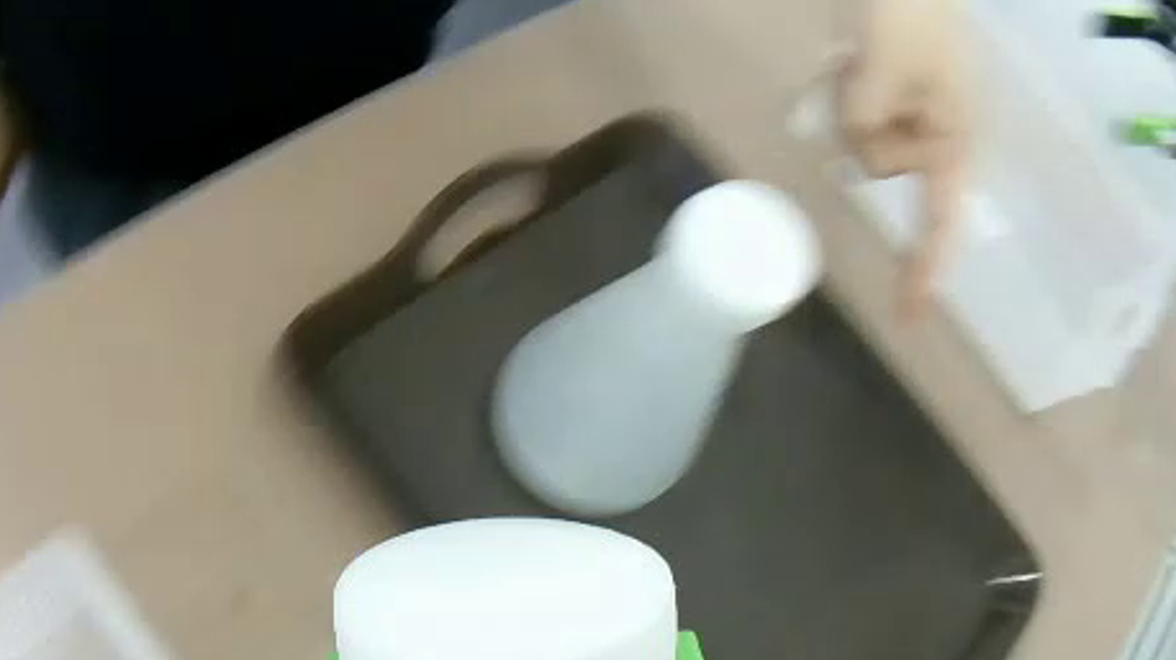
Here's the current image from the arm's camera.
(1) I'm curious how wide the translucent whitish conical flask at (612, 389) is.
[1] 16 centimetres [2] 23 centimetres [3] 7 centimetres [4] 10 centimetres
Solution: 3
